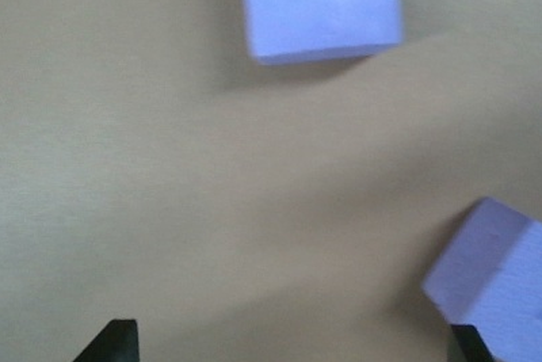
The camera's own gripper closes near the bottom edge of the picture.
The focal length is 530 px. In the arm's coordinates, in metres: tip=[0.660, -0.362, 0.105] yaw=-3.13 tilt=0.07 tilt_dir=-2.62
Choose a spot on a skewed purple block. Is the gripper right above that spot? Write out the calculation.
Skewed purple block: pixel (533, 293)
Where the gripper would land: (294, 260)
Offset right in the picture ≈ 0.101 m
Offset up in the picture ≈ -0.002 m
Picture right, in the arm's axes = (cos(yaw), sin(yaw)) = (cos(-3.13), sin(-3.13)) = (-1.000, -0.012)
Picture up, in the arm's axes = (-sin(yaw), cos(yaw)) = (0.012, -1.000)
Move = offset right · picture right + offset up · picture up = 0.101 · (-1.000, -0.012) + (-0.002) · (0.012, -1.000) = (-0.101, 0.001) m
Goal = tip + move = (0.660, -0.362) + (-0.101, 0.001) = (0.559, -0.361) m
Distance to move = √((-0.101)² + 0.001²) = 0.101 m
Lined up (within 0.02 m)? 0.101 ≥ 0.02, so no
